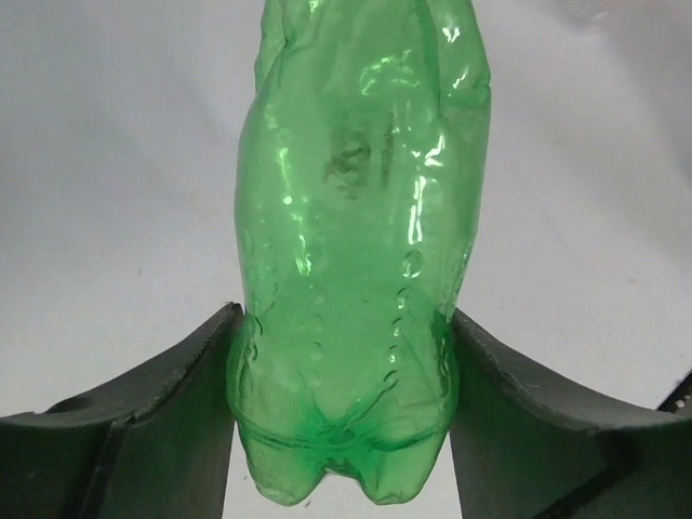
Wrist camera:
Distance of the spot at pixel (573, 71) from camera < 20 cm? No.
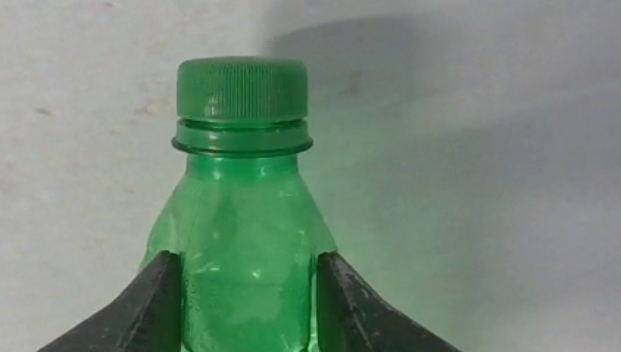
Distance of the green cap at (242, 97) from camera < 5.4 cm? No.
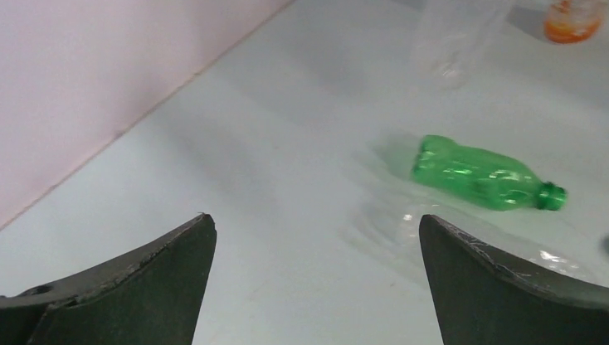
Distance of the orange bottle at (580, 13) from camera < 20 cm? No.
